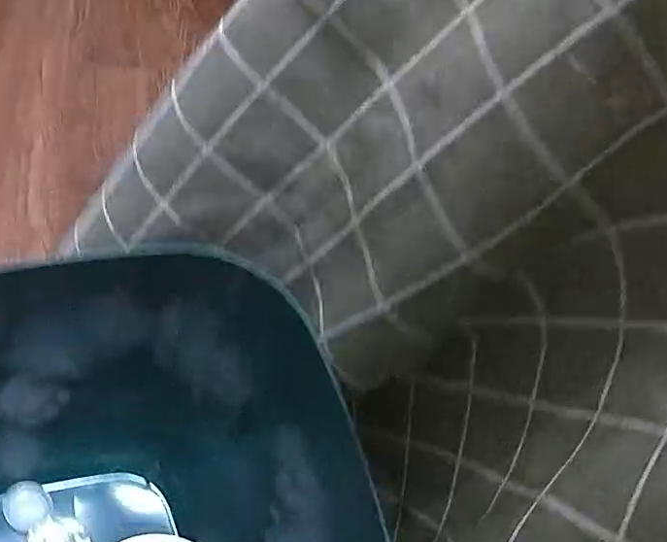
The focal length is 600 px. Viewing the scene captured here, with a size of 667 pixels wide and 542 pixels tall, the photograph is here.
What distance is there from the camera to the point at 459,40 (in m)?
0.169

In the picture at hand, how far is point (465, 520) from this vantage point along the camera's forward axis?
22.6 centimetres

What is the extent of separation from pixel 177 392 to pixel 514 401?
0.205 m

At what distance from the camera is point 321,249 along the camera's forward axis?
240 mm

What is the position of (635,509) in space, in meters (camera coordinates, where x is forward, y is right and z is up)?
(0.141, 0.088, -0.056)

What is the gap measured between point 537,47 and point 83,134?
0.626 m

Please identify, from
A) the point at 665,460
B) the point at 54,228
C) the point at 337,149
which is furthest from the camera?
the point at 54,228

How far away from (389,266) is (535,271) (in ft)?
0.169

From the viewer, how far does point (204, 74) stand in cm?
23.4

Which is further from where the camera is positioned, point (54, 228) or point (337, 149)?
point (54, 228)

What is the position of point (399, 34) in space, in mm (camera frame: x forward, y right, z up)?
(188, 26, 79)

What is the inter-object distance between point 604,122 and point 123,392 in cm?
30.5

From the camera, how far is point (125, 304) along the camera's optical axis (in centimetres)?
26.4

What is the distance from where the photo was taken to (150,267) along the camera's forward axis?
9.80 inches

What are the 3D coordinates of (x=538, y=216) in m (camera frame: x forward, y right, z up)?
(0.172, 0.062, 0.019)

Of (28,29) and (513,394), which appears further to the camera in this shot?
(28,29)

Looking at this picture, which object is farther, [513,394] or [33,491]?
[33,491]

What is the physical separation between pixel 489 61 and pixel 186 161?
14.3 cm

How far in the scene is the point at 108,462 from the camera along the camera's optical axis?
16.78 inches

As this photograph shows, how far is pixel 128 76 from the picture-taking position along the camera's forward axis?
2.476 ft

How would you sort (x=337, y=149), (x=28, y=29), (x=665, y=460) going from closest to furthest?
(x=665, y=460) < (x=337, y=149) < (x=28, y=29)

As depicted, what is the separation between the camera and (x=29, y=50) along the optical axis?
2.371 ft

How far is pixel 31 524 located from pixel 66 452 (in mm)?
64
